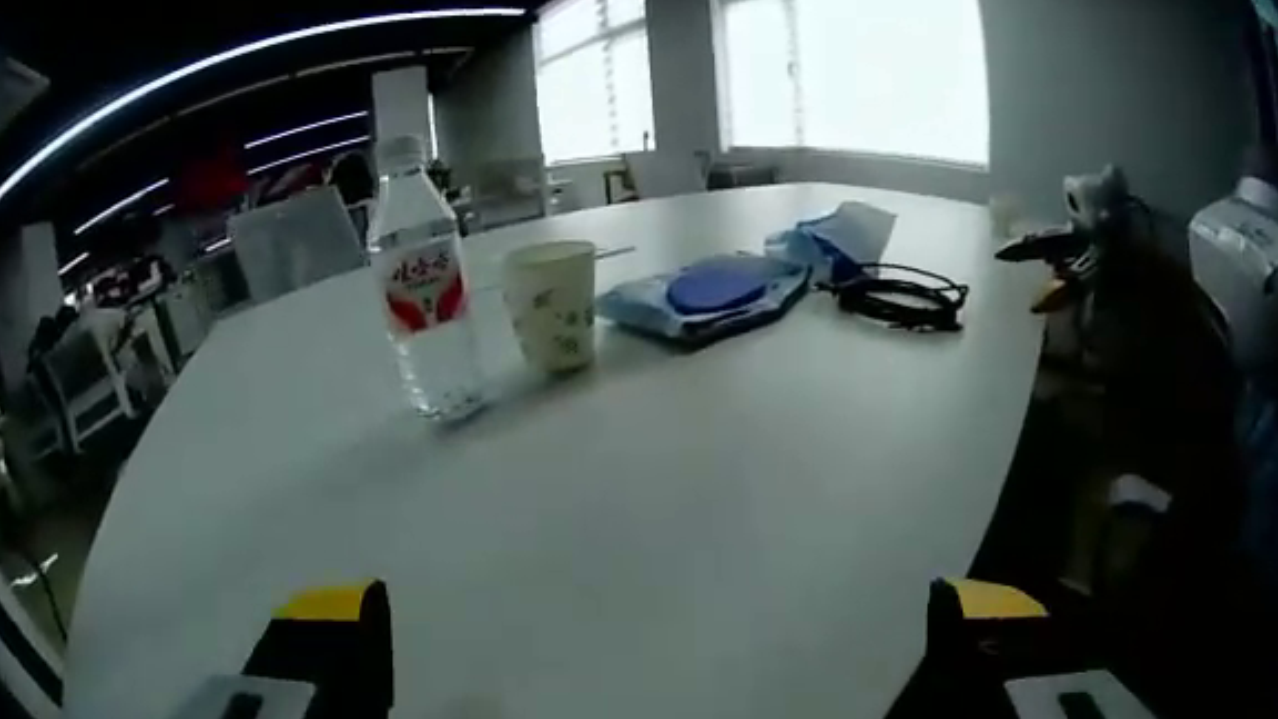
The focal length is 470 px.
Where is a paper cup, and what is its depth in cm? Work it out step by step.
Location: (553, 307)
Endpoints: (506, 307), (593, 307)
Size in pixels = 593 - 506 = 87 px
Physical size ≈ 6.0 cm
Depth = focal length · physical size / size in pixels = 470 · 6.0 / 87 = 32.4 cm
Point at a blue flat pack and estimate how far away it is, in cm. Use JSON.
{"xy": [702, 291], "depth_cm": 42.9}
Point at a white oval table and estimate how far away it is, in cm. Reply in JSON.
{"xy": [635, 515], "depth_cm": 19.9}
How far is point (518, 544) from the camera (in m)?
0.184
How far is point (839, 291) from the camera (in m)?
0.422
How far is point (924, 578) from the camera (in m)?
0.149
